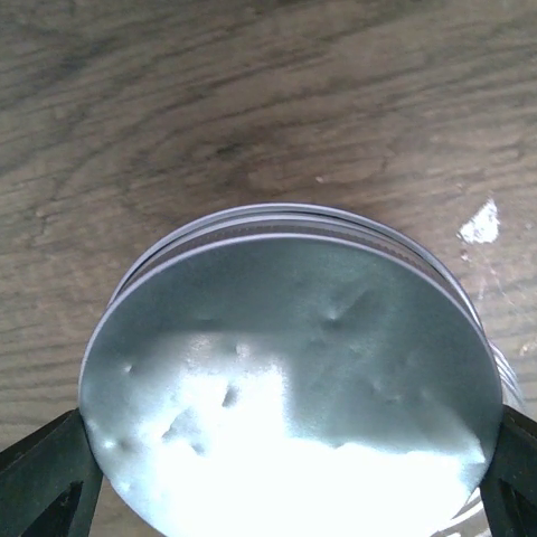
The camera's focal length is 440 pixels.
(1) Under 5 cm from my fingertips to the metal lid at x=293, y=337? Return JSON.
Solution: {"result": true}
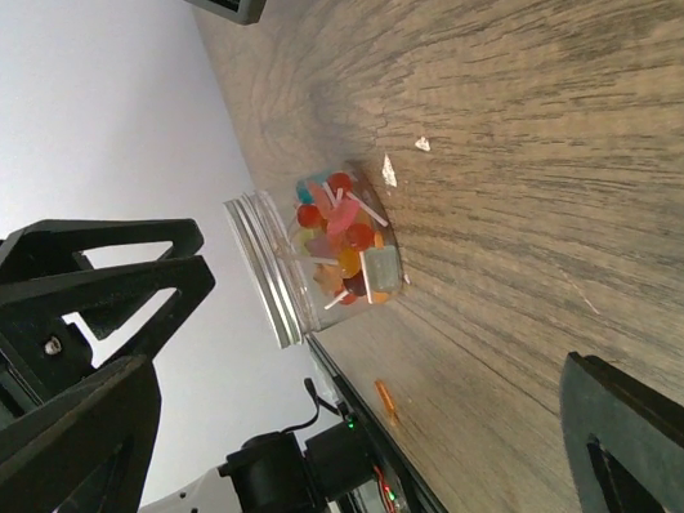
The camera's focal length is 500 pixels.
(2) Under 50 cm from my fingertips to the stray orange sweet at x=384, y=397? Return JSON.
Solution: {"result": true}
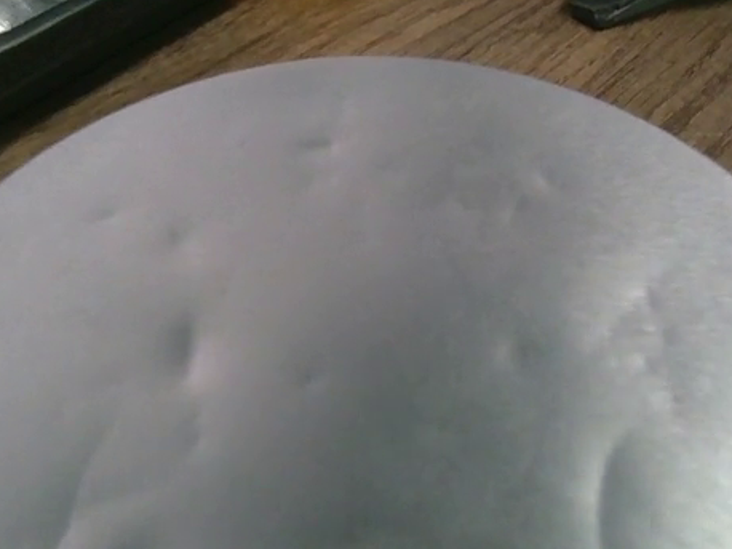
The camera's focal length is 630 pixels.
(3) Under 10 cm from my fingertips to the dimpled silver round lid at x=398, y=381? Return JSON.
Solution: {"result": true}
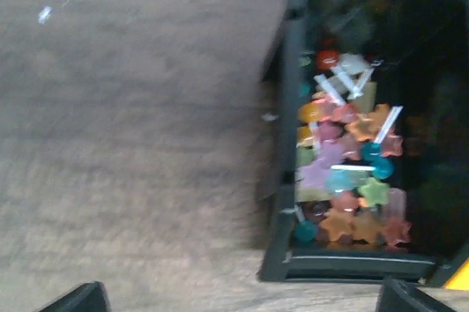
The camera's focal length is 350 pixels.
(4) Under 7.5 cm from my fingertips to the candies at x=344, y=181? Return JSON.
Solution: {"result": false}
